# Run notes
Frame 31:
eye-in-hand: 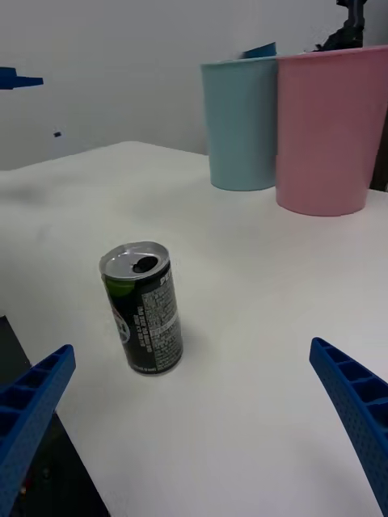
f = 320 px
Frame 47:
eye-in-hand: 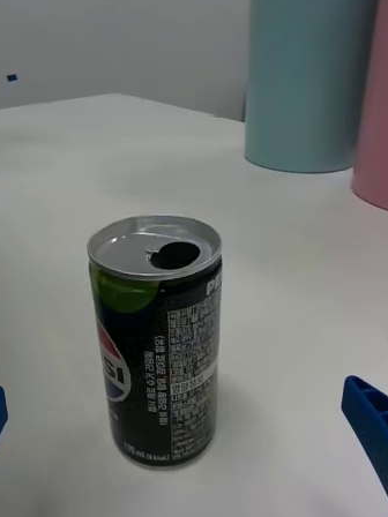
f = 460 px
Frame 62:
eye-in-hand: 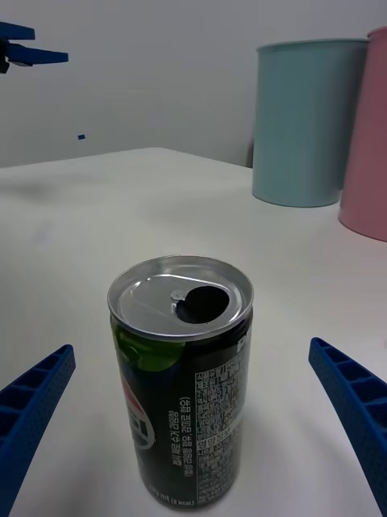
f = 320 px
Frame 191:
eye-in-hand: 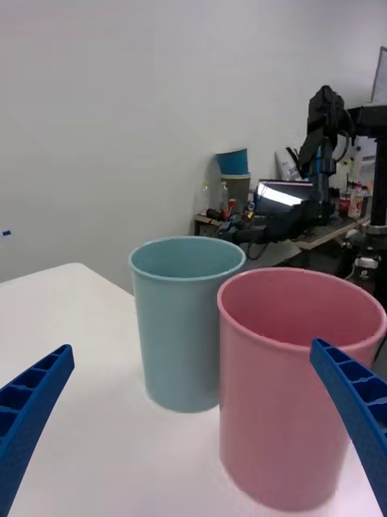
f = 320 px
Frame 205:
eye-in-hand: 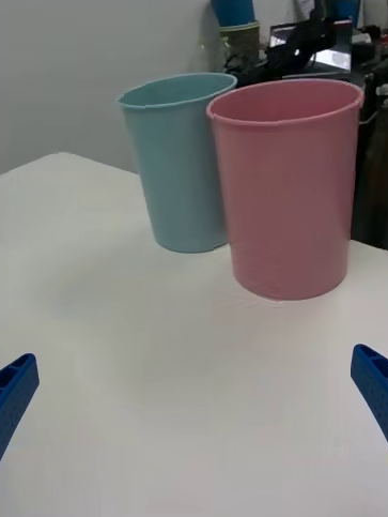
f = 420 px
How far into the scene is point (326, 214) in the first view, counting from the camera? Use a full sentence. The depth of point (326, 214) in the first view is 49.5 cm.
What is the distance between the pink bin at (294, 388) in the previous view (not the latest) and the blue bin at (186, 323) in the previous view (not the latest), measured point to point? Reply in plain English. Straight-line distance, the pink bin at (294, 388) in the previous view (not the latest) to the blue bin at (186, 323) in the previous view (not the latest): 16.7 cm.
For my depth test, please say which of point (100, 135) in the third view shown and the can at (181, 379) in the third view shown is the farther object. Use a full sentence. Between point (100, 135) in the third view shown and the can at (181, 379) in the third view shown, the greater distance from the camera belongs to point (100, 135) in the third view shown.
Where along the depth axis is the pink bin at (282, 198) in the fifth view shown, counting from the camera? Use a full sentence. Measured from the camera, the pink bin at (282, 198) in the fifth view shown is 42.8 cm away.
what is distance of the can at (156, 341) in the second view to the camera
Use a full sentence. The camera's distance to the can at (156, 341) in the second view comes out to 16.7 cm.
